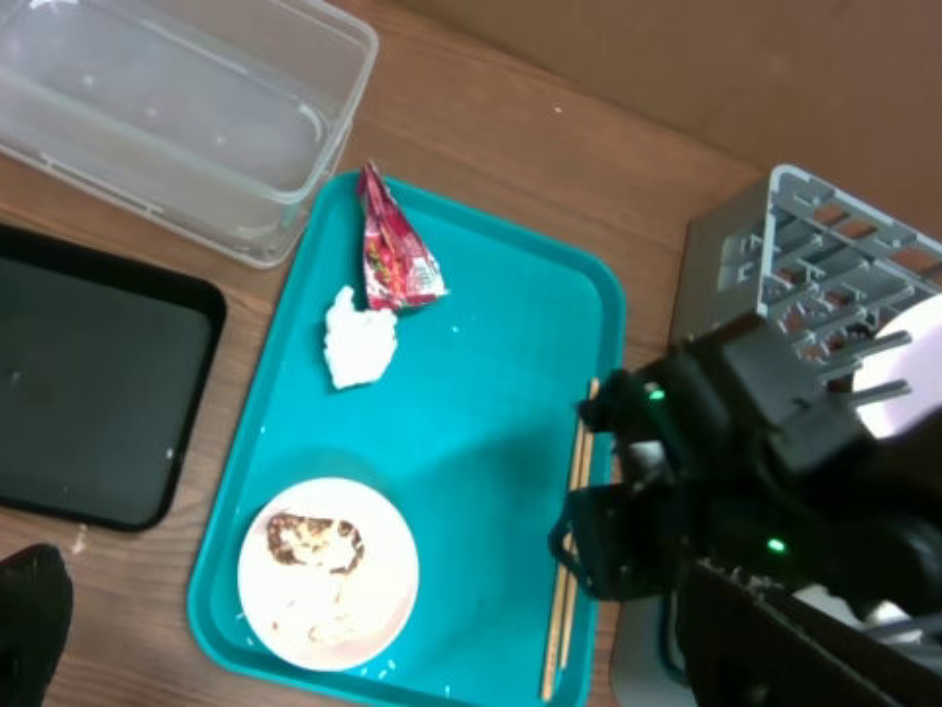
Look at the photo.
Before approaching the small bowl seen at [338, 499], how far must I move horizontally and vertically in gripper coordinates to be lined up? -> 28 millimetres left, 227 millimetres down
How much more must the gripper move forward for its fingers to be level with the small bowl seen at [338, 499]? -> 301 millimetres
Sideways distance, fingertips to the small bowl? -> 28 millimetres left
